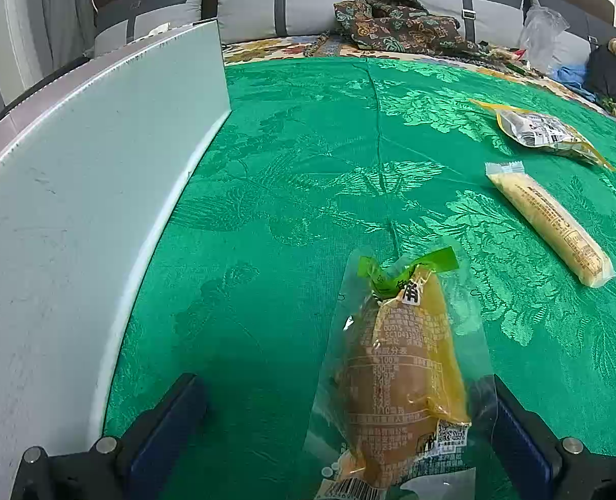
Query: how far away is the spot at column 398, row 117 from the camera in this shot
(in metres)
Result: 0.256 metres
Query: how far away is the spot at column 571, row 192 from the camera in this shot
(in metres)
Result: 0.185 metres
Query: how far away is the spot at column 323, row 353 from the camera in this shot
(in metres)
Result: 0.118 metres
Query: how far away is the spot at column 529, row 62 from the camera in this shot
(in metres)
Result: 0.798 metres
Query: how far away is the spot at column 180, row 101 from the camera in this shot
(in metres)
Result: 0.184 metres
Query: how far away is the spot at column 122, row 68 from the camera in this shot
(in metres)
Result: 0.116 metres
